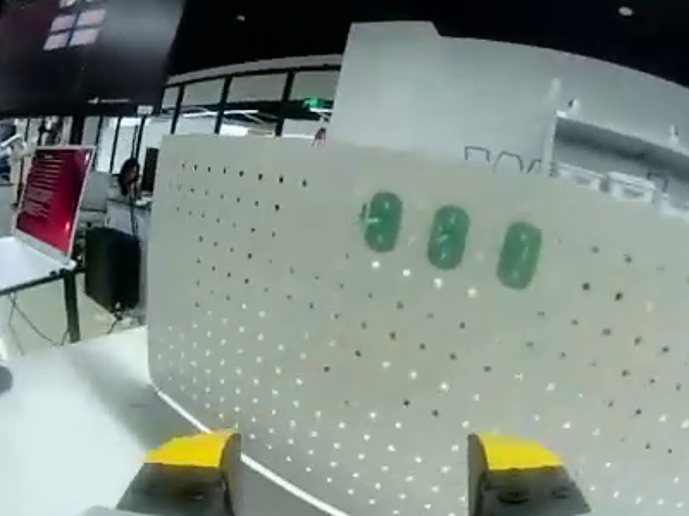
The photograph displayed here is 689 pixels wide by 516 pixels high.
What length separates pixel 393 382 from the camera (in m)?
0.280

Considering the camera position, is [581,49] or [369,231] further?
[581,49]

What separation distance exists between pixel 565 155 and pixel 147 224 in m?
3.029

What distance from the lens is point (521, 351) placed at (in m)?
0.230

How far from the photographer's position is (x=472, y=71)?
2.526 meters

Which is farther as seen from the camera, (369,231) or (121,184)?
(121,184)

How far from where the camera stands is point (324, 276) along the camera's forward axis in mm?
303

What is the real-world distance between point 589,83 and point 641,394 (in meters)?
2.917

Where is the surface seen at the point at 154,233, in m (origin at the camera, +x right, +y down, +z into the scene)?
(-0.248, -0.034, 0.429)

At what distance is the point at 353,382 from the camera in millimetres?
298

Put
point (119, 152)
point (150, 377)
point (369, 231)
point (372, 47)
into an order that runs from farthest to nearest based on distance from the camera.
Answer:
point (119, 152) > point (372, 47) > point (150, 377) > point (369, 231)

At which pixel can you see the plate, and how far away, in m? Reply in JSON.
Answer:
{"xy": [465, 360], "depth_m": 0.250}

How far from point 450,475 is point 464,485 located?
16 mm

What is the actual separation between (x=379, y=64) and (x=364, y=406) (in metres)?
3.006

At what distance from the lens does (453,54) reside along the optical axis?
2.579 m

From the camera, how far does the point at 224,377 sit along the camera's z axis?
381 millimetres

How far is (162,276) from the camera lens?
425mm

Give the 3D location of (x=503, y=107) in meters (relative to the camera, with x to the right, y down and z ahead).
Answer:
(1.225, -1.172, 2.455)
